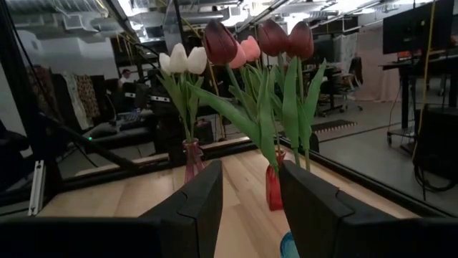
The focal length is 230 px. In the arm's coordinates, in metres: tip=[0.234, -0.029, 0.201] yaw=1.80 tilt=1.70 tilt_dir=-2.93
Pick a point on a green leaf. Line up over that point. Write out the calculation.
Green leaf: at (310, 102)
Spot straight below the gripper: below the picture
Offset right in the picture ≈ 0.079 m
Offset up in the picture ≈ 0.160 m
Picture right, in the arm's axes = (cos(yaw), sin(yaw)) = (cos(1.80), sin(1.80)) = (-0.227, 0.974)
Picture up, in the arm's axes = (-sin(yaw), cos(yaw)) = (-0.974, -0.227)
Move = offset right * picture right + offset up * picture up = 0.079 * (-0.227, 0.974) + 0.160 * (-0.974, -0.227) = (-0.174, 0.041) m
Target = tip + move = (0.234, -0.029) + (-0.174, 0.041) = (0.060, 0.012) m
Distance to move = sqrt((-0.174)^2 + 0.041^2) = 0.179 m
Already lined up (within 0.02 m)? 0.179 >= 0.02, so no
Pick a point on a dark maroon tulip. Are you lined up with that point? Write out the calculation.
Dark maroon tulip: at (220, 43)
Spot straight below the gripper: below the picture
Offset right in the picture ≈ -0.011 m
Offset up in the picture ≈ 0.140 m
Picture right, in the arm's axes = (cos(yaw), sin(yaw)) = (cos(1.80), sin(1.80)) = (-0.227, 0.974)
Picture up, in the arm's axes = (-sin(yaw), cos(yaw)) = (-0.974, -0.227)
Move = offset right * picture right + offset up * picture up = -0.011 * (-0.227, 0.974) + 0.140 * (-0.974, -0.227) = (-0.134, -0.042) m
Target = tip + move = (0.234, -0.029) + (-0.134, -0.042) = (0.100, -0.071) m
Distance to move = sqrt((-0.134)^2 + (-0.042)^2) = 0.140 m
Lined up (within 0.02 m)? 0.140 >= 0.02, so no
